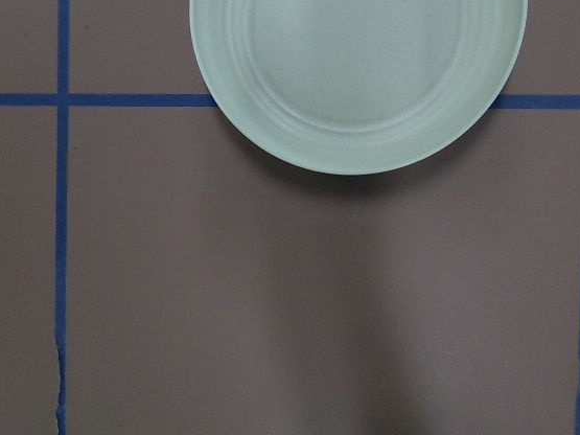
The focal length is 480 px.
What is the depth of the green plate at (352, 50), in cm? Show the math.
True size: about 22.0 cm
Edge pixels: (195, 53), (516, 53)
Apparent size = 516 - 195 = 321 px
Distance = focal length * true size / apparent size = 480 * 22.0 / 321 = 32.9 cm
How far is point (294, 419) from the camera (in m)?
0.379
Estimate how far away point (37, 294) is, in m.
0.405
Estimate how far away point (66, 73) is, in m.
0.394
